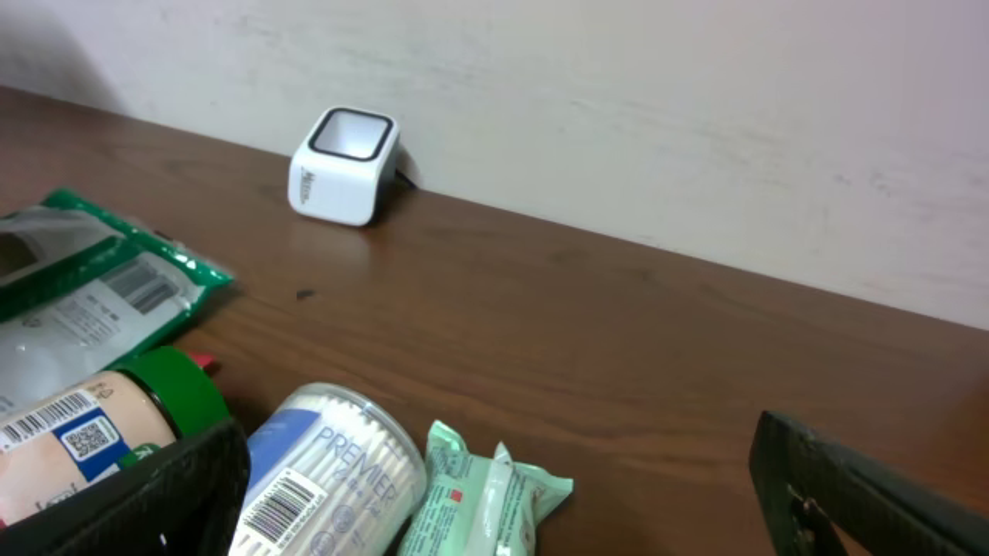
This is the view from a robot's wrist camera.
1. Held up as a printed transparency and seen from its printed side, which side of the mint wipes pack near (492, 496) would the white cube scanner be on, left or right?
Left
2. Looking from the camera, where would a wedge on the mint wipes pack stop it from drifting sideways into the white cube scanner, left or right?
Left
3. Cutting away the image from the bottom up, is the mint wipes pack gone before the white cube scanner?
Yes
